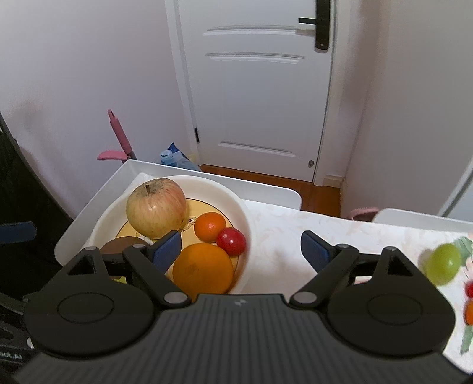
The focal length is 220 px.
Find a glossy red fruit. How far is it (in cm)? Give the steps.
Pixel: (230, 239)
Opposite edges: (220, 231), (243, 251)
Size in the image = √((243 − 220)² + (251 − 231)²) = 30 px
Physical size ≈ 3.1 cm
Distance from the camera = focal length × physical size / size in the image = 220 × 3.1 / 30 = 22.7 cm
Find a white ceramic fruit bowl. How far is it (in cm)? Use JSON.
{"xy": [207, 191], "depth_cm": 28.3}
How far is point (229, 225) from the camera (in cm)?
26.1
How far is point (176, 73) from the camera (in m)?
1.088
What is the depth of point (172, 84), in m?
1.088
